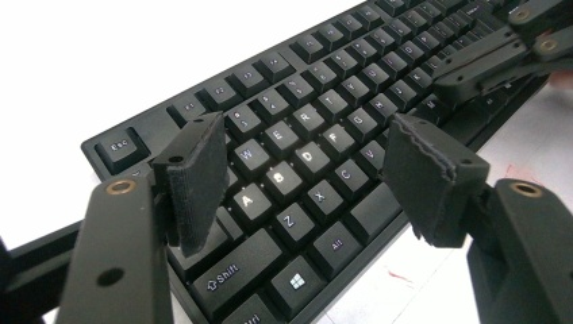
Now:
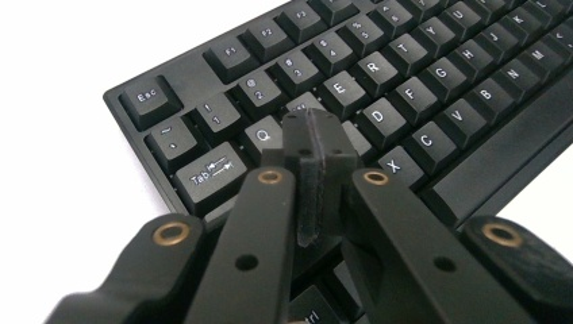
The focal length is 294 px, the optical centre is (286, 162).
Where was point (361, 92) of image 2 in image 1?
[295, 137]
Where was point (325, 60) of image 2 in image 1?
[266, 112]
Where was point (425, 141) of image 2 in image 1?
[344, 174]
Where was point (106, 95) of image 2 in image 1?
[83, 145]
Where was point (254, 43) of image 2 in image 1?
[209, 100]
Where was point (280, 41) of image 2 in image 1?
[230, 97]
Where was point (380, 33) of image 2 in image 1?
[311, 89]
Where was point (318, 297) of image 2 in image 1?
[259, 302]
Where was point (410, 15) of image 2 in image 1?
[334, 74]
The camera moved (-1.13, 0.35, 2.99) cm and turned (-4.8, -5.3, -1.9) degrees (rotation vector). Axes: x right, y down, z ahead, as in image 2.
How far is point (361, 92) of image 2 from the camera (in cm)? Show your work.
In image 1: (295, 137)
Lens distortion: small
Corrected for the turn = (295, 137) rotated by (4.8, 5.3, 1.9) degrees = (324, 112)
Parallax in x = 324 − 361 = -37 px
Pixels from centre = 324 − 286 = 38 px
Depth = (focal length × move right − pixels from centre × move ahead) / parallax = (294 × (-1.13) − 38 × 2.99) / (-37) = (-332.22 − 113.62) / (-37) = -445.84 / (-37) = 12.0 cm
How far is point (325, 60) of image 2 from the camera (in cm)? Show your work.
In image 1: (266, 112)
Lens distortion: small
Corrected for the turn = (266, 112) rotated by (4.8, 5.3, 1.9) degrees = (295, 86)
Parallax in x = 295 − 325 = -30 px
Pixels from centre = 295 − 286 = 9 px
Depth = (focal length × move right − pixels from centre × move ahead) / parallax = (294 × (-1.13) − 9 × 2.99) / (-30) = (-332.22 − 26.91) / (-30) = -359.13 / (-30) = 12.0 cm
